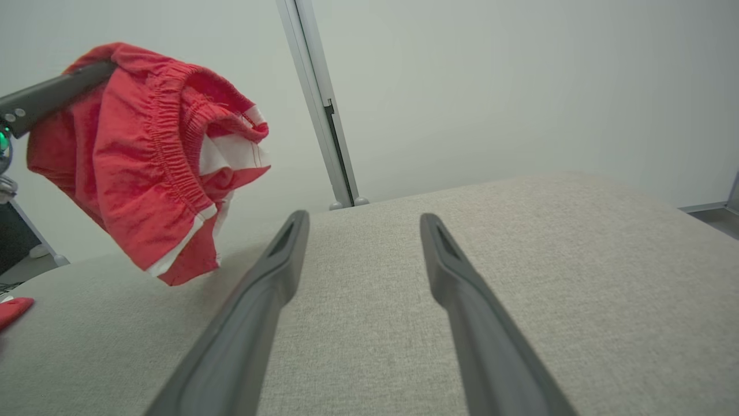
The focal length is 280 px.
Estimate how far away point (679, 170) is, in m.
0.664
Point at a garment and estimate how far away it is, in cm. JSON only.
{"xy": [147, 151], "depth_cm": 18.4}
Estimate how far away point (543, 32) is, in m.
0.551
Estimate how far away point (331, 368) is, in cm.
20.6
